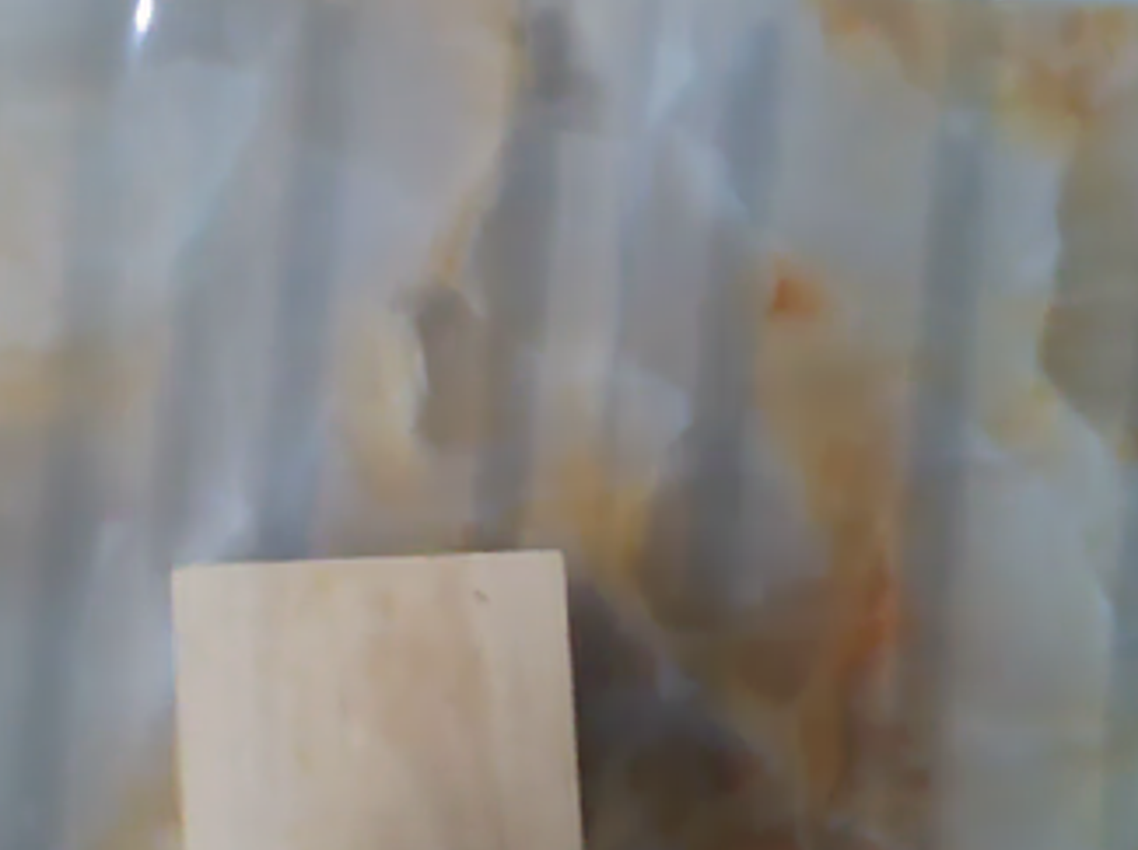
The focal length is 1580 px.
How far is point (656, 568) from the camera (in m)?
0.29
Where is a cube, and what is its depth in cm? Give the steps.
Location: (372, 757)
Opposite edges: (180, 772), (575, 747)
Apparent span = sqrt((575 - 180)^2 + (772 - 747)^2) = 396 px
True span ≈ 5.1 cm
Depth = focal length * true span / apparent span = 1580 * 5.1 / 396 = 20.3 cm
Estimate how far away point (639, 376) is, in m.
0.29
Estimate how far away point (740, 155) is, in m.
0.29
